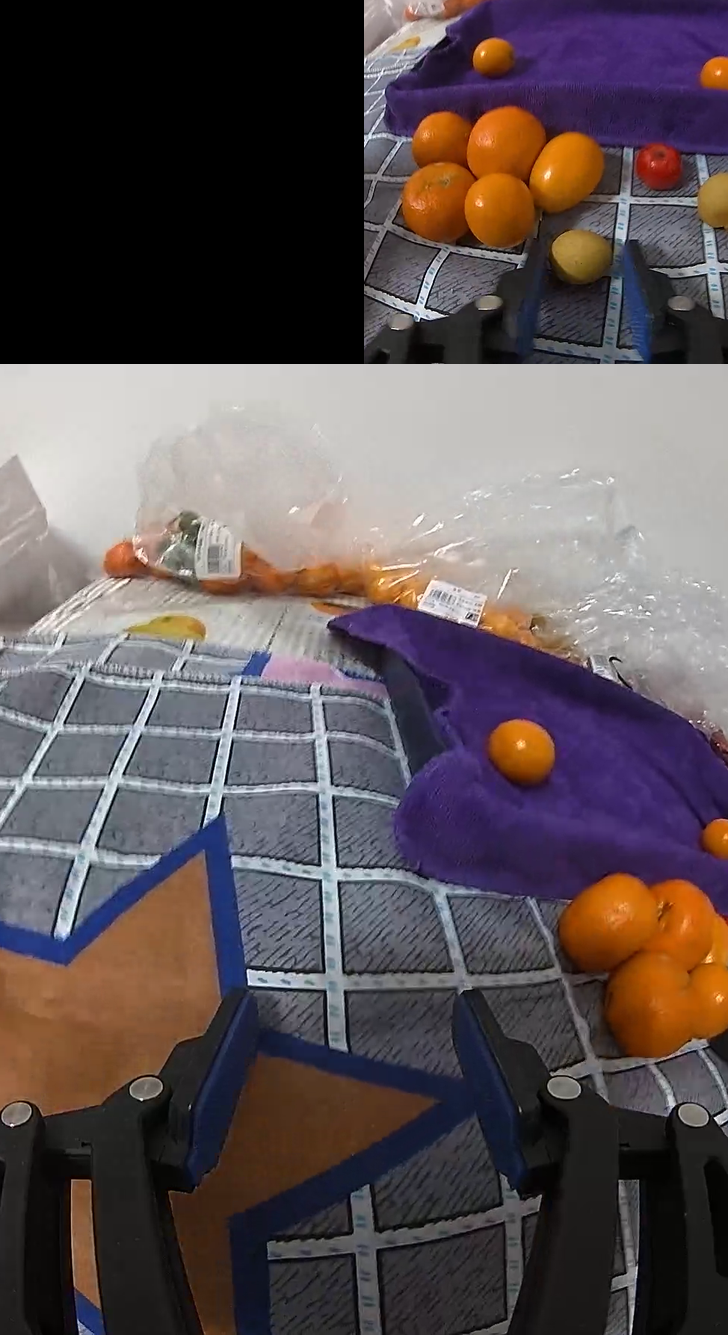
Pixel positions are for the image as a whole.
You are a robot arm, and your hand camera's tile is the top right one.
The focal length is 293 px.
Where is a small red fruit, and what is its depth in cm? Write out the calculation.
Pixel: (659, 166)
Edge pixels: (635, 166), (682, 166)
Apparent size = 682 - 635 = 47 px
Physical size ≈ 2.3 cm
Distance = focal length × physical size / apparent size = 293 × 2.3 / 47 = 14.3 cm
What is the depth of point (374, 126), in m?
0.205
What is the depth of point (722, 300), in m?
0.103
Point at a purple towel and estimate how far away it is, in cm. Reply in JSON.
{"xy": [627, 31], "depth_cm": 26.3}
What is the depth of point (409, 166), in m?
0.171
